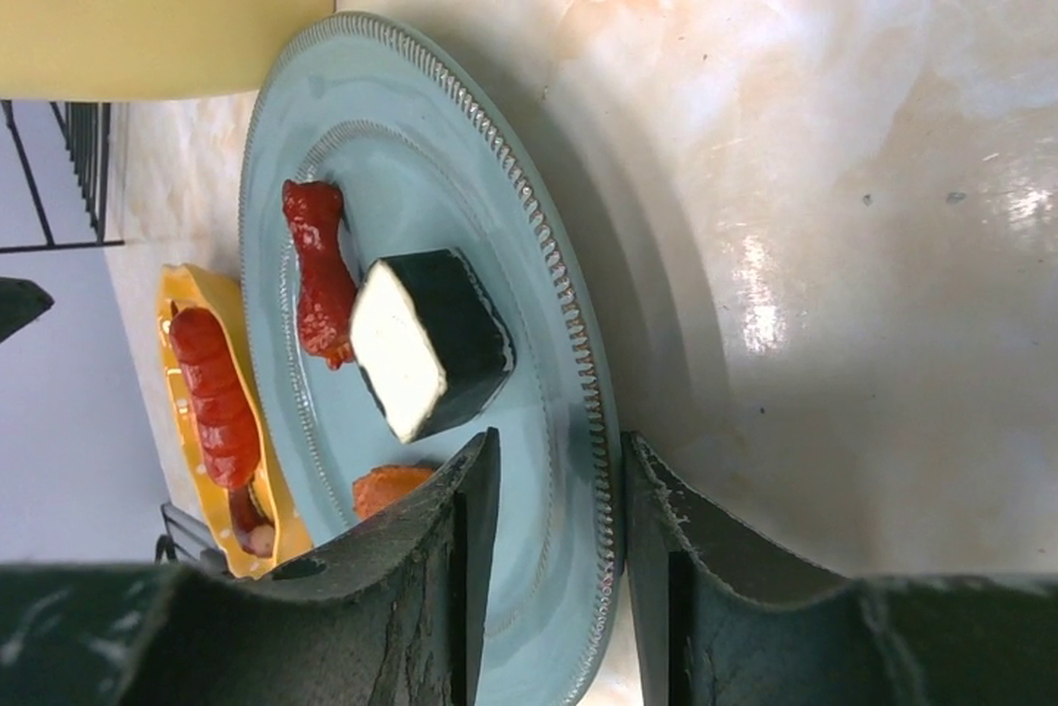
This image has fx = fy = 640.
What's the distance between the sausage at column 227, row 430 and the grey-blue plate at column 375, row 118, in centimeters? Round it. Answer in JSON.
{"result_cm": 21}
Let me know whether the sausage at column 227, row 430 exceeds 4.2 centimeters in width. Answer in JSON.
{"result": false}
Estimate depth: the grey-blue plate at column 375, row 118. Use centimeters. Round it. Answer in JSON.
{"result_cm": 18}
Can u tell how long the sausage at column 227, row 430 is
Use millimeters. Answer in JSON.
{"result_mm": 92}
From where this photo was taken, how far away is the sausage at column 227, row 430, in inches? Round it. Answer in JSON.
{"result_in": 12}
